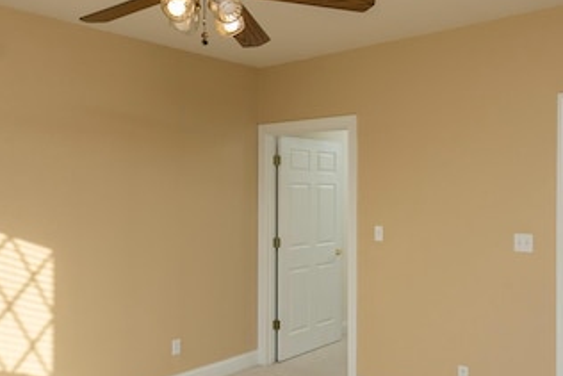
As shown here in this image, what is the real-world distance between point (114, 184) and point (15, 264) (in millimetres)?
796

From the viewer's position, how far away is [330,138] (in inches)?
215

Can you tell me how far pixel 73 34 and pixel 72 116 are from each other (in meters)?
0.50

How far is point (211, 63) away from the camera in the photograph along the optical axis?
14.9ft

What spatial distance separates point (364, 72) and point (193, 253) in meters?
1.84

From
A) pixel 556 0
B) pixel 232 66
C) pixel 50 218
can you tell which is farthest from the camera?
pixel 232 66

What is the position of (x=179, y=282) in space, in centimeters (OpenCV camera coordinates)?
(-74, 70, 427)

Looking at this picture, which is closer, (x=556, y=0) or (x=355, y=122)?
(x=556, y=0)

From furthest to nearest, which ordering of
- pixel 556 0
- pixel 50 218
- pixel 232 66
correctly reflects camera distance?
pixel 232 66 > pixel 50 218 > pixel 556 0

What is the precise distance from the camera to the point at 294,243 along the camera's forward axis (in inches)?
199

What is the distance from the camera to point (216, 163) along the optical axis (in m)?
4.57

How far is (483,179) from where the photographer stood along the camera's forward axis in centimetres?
346

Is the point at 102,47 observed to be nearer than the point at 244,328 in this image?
Yes

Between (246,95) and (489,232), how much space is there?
2.32 m

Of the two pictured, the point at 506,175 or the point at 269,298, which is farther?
the point at 269,298

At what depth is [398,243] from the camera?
391 centimetres

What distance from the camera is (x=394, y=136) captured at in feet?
12.9

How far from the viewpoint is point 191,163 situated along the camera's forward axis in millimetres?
4390

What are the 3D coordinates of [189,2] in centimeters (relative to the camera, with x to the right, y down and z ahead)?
(-28, -58, 190)

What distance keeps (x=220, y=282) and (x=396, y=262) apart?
57.4 inches

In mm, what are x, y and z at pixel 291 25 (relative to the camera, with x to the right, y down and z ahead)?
(71, -995, 3656)

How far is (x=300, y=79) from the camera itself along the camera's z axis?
4575 mm

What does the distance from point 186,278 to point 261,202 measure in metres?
0.96
